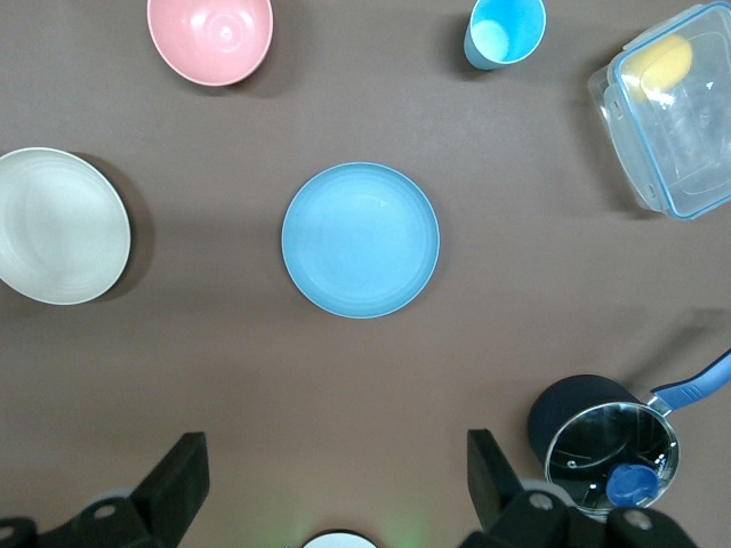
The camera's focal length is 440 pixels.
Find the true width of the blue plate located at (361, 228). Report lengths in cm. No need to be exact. Roughly 20 centimetres.
